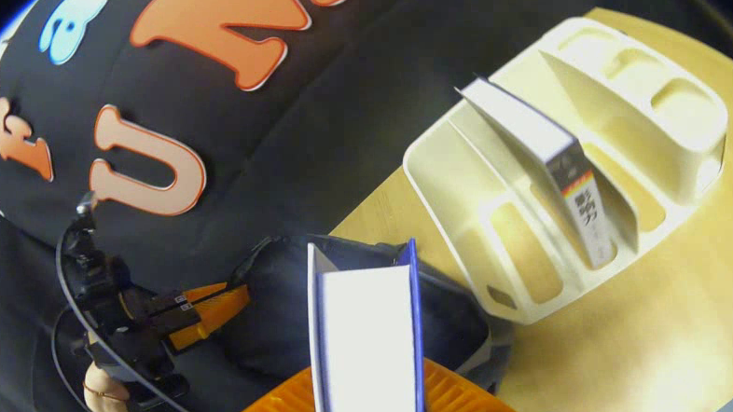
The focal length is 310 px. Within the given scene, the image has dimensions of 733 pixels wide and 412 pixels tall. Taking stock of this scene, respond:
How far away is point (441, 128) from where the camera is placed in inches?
14.78

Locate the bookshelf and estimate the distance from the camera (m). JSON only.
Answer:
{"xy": [500, 209], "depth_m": 0.451}

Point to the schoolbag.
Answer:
(284,311)

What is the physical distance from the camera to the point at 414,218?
0.620 metres

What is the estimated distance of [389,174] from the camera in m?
0.737

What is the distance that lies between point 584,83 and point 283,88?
486mm

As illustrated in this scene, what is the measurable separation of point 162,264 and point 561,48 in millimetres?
996

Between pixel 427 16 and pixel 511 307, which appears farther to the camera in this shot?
pixel 427 16

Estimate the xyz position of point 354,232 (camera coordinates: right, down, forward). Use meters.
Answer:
(-0.029, 0.076, 0.751)

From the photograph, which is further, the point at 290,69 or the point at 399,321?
the point at 290,69

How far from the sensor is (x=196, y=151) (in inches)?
21.08

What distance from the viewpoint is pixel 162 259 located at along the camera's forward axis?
26.23 inches

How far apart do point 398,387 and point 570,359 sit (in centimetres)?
34.3

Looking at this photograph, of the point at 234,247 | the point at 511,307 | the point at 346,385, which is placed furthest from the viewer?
the point at 234,247

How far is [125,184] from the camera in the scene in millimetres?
513

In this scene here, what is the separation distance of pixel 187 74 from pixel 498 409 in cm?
61.1

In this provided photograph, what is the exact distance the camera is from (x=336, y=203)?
75.4 centimetres

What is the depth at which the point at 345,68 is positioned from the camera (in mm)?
505

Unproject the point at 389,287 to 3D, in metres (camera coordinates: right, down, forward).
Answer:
(0.008, 0.033, 0.104)

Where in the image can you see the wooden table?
(675, 339)
